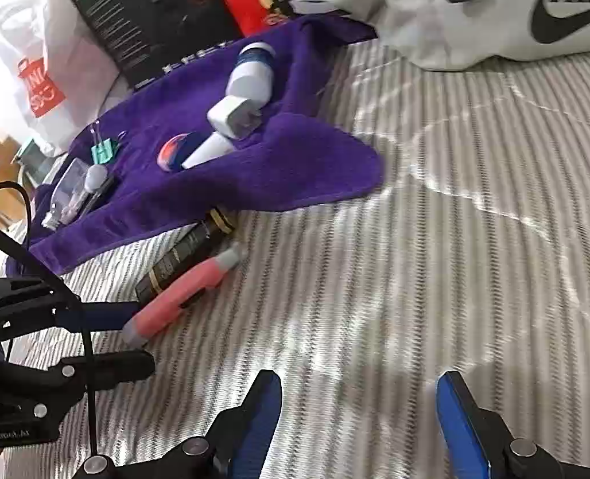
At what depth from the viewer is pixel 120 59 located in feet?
1.42

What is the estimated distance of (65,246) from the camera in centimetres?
26.5

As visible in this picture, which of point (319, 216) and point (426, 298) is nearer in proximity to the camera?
point (426, 298)

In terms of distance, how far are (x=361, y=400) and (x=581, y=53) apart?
0.32m

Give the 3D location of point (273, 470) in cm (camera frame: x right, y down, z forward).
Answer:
(-1.3, 9.5, 12.5)

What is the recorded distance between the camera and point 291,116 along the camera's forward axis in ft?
0.61

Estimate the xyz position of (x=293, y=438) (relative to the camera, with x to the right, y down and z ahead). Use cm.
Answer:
(-0.3, 8.2, 13.0)

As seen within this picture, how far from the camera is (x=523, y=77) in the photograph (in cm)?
19.8

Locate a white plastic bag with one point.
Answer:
(37, 65)

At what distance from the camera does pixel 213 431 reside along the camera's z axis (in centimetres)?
8.2

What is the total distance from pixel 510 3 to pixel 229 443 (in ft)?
0.90

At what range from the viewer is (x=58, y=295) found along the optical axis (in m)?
0.19

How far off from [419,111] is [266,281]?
0.15 m

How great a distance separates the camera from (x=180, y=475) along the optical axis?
0.06 meters

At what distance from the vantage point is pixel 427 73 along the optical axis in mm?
236

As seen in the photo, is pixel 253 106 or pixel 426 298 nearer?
pixel 426 298

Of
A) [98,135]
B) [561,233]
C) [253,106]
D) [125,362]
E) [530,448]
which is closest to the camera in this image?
[530,448]

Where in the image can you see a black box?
(146,7)

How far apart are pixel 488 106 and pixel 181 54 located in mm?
399

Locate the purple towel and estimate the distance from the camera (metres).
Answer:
(249, 174), 0.189 metres
